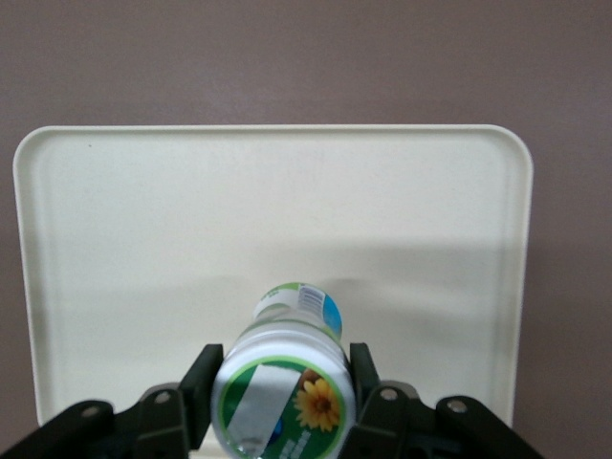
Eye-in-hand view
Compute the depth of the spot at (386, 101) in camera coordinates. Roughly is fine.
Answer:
11 in.
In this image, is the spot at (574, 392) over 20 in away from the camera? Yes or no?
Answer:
No.
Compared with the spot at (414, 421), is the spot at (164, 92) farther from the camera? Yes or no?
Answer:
Yes.
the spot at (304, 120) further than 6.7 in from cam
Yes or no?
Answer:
Yes.
